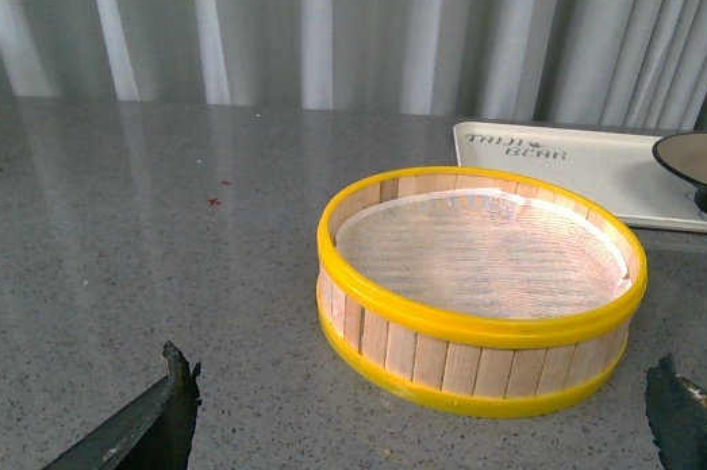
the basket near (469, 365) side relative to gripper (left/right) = right
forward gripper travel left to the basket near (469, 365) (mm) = 148
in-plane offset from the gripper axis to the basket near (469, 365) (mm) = right: 46 / down: 118
